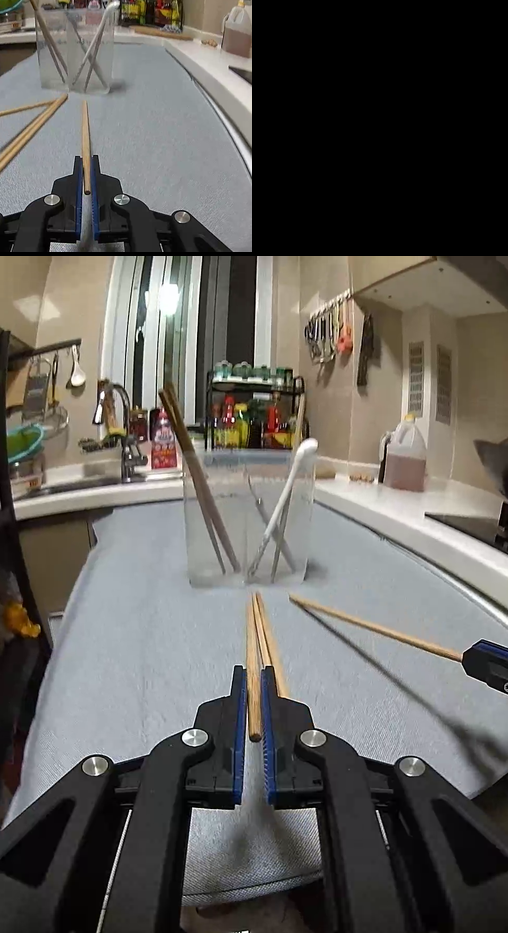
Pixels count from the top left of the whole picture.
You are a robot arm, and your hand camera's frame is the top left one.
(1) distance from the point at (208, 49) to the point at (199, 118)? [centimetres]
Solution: 53.3 centimetres
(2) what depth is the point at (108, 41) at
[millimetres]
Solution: 318 millimetres
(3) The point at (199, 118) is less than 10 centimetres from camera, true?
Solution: nope
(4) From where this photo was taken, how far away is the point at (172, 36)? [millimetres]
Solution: 817 millimetres
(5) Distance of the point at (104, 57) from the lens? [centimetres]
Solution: 33.4 centimetres
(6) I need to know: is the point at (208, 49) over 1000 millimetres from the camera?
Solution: nope
